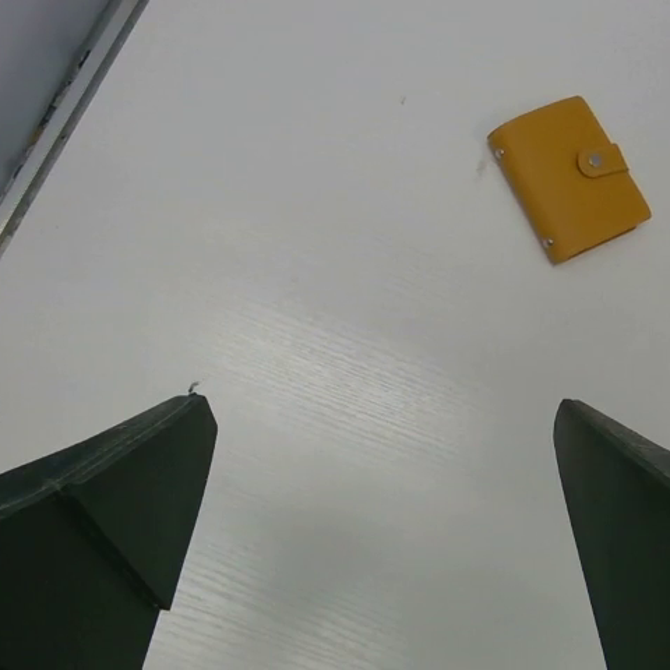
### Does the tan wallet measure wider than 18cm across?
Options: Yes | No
No

